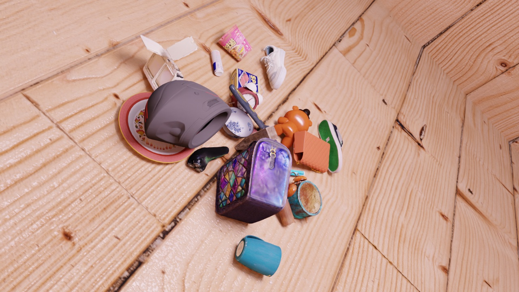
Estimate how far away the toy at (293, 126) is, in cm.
134.1
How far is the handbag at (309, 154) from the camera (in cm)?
131.7
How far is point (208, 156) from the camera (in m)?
1.06
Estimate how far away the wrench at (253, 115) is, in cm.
123.4
